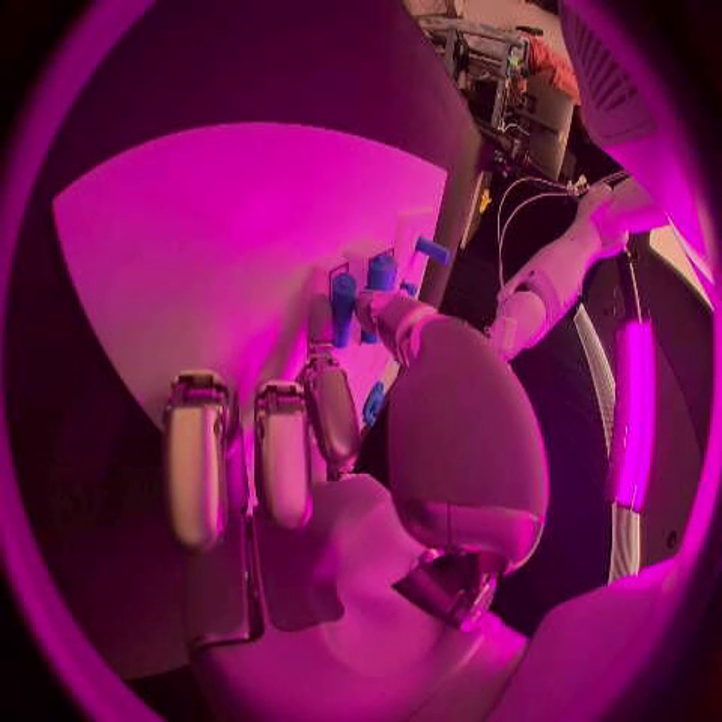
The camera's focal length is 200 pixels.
How far is the point at 412,238 from the point at 497,166 in inches? Just the number.
Answer: 22
Is the point at 436,248 in front of the point at 346,140, as seen from the camera? Write 1 for yes and 0 for no.
Answer: 0
Is the point at 412,238 nearer to the camera than the point at 221,288, or the other way round?
Answer: point at 221,288
The point at 448,197 or the point at 229,333: which one is nearer the camera?
Answer: point at 229,333
camera to the point at 497,166 distance pls
I need it in inches. Just the number.
Answer: 17
Find the real distance, not the image one, between the point at 436,248 and the point at 448,197. I need it in inches. Just the number.
Answer: 7
